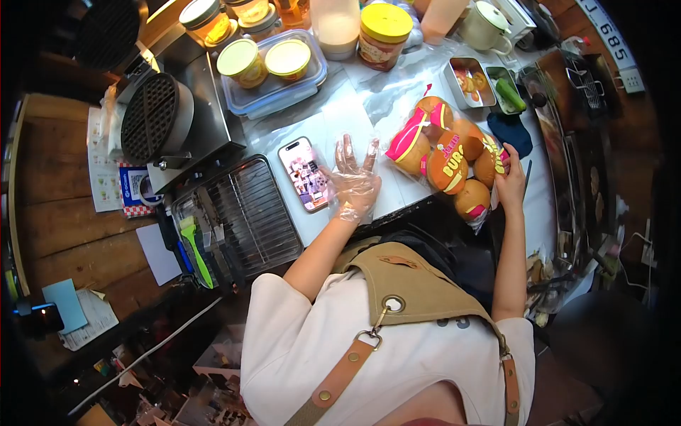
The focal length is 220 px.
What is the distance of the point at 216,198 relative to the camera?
1.640ft

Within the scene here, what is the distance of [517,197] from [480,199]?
10.5 centimetres

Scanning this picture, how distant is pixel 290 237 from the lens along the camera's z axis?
0.48 m

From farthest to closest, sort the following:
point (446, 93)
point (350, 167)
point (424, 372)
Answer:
1. point (446, 93)
2. point (350, 167)
3. point (424, 372)

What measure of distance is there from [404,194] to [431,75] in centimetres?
31.2

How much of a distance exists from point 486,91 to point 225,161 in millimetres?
642

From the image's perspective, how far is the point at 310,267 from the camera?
35.3 cm

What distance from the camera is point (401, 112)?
1.398 feet

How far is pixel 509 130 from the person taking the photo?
417mm

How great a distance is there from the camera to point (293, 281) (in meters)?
0.34

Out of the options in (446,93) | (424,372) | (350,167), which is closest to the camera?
(424,372)

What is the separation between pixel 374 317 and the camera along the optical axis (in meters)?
0.20

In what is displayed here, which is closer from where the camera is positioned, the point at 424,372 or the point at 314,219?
the point at 424,372

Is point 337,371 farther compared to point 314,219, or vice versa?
point 314,219

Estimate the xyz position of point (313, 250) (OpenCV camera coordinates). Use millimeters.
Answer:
(-36, 68, 367)

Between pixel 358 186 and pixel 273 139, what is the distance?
226 mm

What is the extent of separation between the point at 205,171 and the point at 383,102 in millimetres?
423

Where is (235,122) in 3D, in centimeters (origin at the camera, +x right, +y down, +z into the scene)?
(-23.1, -20.5, 44.2)

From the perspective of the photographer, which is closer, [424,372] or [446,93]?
[424,372]

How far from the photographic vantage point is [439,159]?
387 millimetres

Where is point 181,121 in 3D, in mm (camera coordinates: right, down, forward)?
(-273, -160, 298)

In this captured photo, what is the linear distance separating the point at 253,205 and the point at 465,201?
18.43 inches

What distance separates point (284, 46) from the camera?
1.031ft
